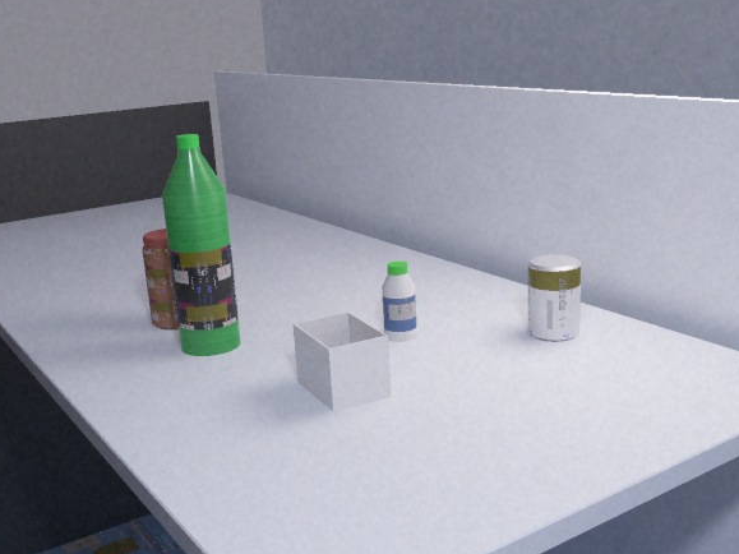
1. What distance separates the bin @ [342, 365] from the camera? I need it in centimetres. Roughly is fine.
109 centimetres
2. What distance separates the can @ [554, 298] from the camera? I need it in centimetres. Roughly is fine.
125 centimetres
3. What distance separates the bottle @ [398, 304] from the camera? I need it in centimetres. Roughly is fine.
130 centimetres
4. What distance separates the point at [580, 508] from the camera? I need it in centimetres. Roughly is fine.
86 centimetres
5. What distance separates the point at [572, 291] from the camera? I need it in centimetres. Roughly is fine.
126 centimetres
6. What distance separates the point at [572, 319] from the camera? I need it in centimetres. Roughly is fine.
127 centimetres
